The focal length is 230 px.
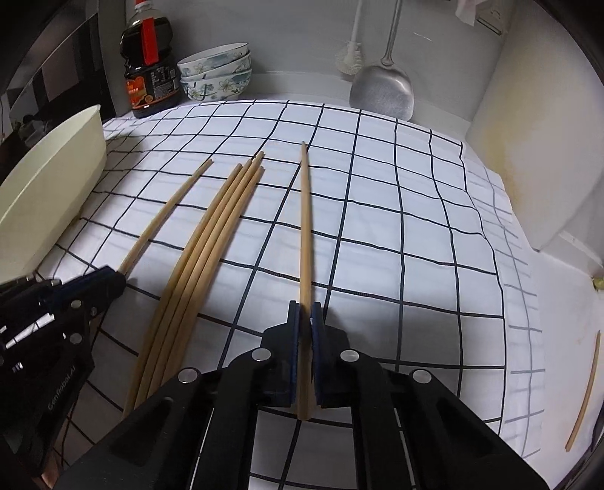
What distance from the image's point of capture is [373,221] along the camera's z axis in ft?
0.563

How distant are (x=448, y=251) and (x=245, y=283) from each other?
0.153 meters

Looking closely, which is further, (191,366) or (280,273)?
(280,273)

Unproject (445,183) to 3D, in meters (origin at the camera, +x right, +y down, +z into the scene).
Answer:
(0.159, -0.083, 0.215)

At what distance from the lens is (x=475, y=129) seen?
287mm

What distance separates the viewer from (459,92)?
264 millimetres

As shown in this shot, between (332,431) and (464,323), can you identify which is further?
(464,323)

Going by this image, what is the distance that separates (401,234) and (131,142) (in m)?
0.360

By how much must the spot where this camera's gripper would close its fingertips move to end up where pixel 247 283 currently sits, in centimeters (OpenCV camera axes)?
(-3.5, -2.1, 0.8)

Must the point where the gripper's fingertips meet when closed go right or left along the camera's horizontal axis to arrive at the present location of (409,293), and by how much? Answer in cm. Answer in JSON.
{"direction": "right", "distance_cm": 6.8}

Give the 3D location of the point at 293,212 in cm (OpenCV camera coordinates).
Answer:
(-0.7, -3.4, 17.1)

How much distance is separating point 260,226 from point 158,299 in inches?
3.40

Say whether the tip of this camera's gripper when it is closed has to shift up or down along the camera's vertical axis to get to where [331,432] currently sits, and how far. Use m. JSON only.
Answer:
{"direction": "down", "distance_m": 0.052}

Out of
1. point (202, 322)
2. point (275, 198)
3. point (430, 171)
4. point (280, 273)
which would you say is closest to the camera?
point (202, 322)

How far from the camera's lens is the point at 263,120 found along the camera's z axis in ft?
0.802

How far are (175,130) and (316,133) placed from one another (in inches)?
7.43

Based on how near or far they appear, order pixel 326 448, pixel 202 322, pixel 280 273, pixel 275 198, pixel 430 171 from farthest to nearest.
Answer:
pixel 430 171
pixel 275 198
pixel 280 273
pixel 202 322
pixel 326 448

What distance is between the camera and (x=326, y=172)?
0.201 metres

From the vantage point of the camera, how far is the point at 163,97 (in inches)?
11.13

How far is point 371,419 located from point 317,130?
269 mm

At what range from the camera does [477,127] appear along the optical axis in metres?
0.280

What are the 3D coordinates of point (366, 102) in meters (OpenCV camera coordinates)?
(0.086, -0.209, 0.255)

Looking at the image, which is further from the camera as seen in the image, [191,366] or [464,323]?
[464,323]

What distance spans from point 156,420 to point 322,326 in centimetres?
7.5

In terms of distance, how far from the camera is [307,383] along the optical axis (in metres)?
0.106

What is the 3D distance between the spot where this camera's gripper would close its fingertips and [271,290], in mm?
27

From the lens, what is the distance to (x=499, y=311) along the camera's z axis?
0.129 m
